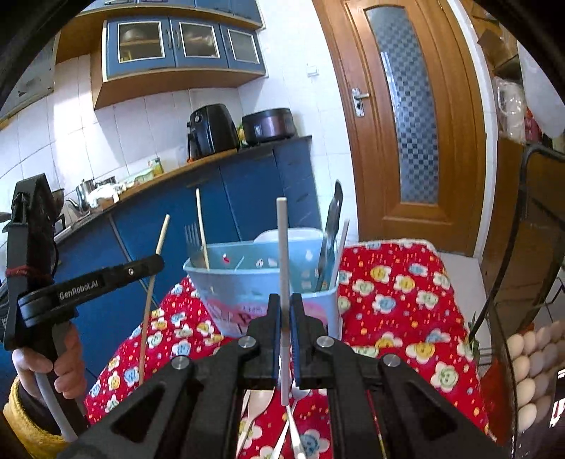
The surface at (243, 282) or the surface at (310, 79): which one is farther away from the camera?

the surface at (310, 79)

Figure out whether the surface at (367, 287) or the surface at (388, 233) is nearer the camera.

the surface at (367, 287)

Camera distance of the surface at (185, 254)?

about 73.9 cm

